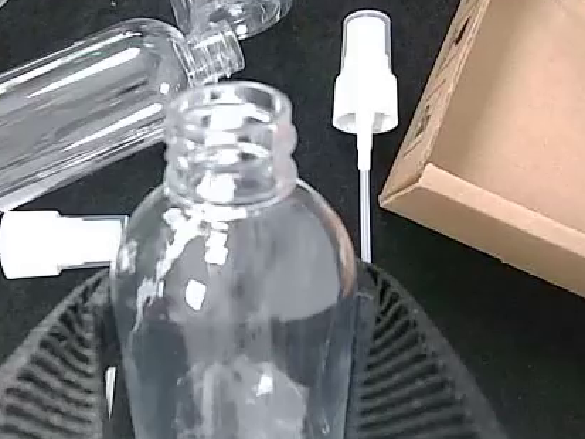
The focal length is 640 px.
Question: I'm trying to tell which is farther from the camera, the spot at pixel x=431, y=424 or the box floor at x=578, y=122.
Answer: The box floor at x=578, y=122 is the farther one.

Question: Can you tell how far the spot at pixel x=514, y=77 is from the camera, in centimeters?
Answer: That's 25.2 centimeters.

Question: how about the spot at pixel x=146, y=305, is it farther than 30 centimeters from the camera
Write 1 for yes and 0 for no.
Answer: 0

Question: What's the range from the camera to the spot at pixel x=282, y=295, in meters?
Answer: Close to 0.112 meters.

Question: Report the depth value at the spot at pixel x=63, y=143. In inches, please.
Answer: It's 8.4 inches away.

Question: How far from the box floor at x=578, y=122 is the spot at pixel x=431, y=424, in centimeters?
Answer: 19.4 centimeters or so.

